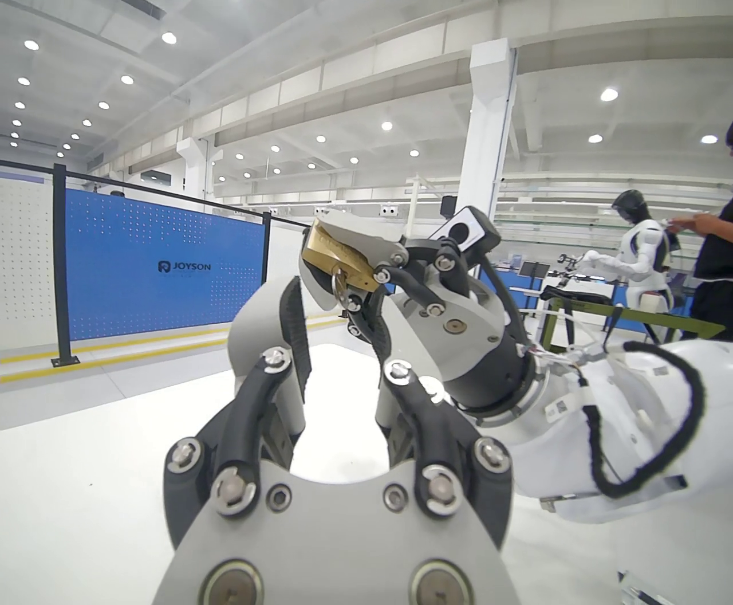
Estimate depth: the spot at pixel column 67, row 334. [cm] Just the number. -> 156.2
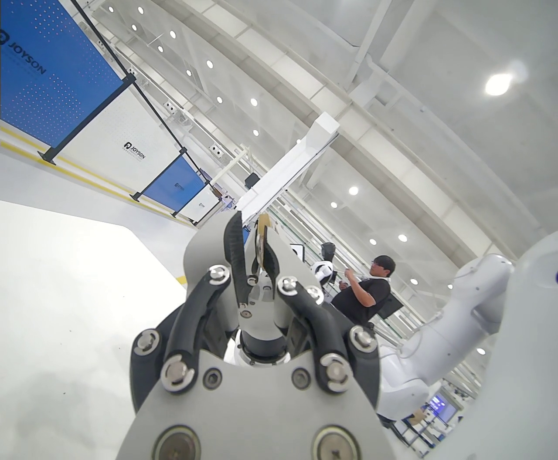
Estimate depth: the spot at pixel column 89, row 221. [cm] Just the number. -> 49.5
